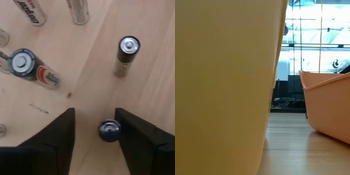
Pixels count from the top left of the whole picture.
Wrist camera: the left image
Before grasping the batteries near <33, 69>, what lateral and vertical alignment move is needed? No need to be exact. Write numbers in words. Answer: left: thirty-three millimetres, up: thirty-nine millimetres
